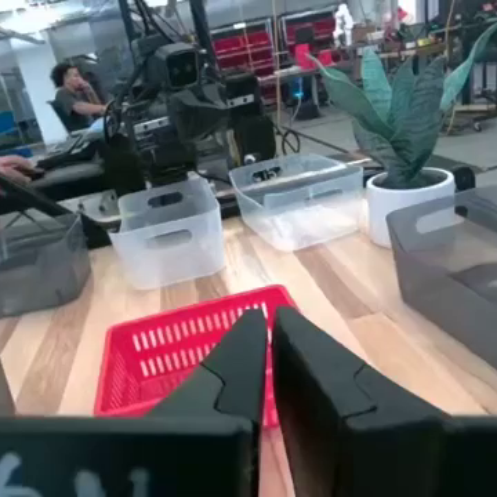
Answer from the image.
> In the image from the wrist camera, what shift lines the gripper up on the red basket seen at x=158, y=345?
7.0 centimeters left, 16.0 centimeters down
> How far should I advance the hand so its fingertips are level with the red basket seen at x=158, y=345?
About 24.2 centimeters
